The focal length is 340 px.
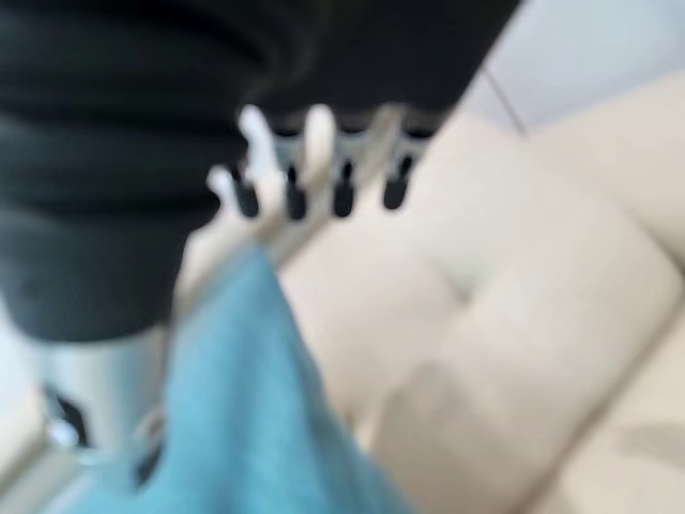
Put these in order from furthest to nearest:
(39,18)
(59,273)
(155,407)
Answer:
(155,407) → (59,273) → (39,18)

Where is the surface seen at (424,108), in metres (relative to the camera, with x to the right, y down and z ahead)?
(0.025, -0.042, 0.086)

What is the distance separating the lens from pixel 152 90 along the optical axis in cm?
4.7

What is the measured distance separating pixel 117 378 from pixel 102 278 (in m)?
0.027

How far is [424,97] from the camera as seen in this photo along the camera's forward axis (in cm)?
8.2

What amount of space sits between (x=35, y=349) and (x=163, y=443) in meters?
0.049

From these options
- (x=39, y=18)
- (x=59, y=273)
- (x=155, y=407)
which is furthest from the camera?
(x=155, y=407)

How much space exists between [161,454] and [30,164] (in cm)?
8.9

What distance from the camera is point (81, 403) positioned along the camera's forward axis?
8.0cm

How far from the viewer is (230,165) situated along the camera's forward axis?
2.41 inches

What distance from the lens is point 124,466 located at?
9.4 cm

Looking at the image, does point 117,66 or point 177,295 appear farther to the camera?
point 177,295

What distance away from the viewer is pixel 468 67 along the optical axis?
7.6 centimetres

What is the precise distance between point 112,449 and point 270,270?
4.21 inches

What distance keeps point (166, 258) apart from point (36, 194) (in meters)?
0.023

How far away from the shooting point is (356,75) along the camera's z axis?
0.072 metres

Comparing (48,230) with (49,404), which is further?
(49,404)

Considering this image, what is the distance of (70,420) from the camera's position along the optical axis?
3.24 inches

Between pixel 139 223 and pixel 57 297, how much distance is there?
25mm

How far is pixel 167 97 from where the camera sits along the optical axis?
0.158 ft

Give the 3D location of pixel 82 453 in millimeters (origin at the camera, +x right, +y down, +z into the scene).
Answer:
(-64, 48, 89)

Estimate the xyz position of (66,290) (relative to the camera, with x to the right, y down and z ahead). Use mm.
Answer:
(-50, 3, 65)

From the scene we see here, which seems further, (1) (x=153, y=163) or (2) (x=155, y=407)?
(2) (x=155, y=407)
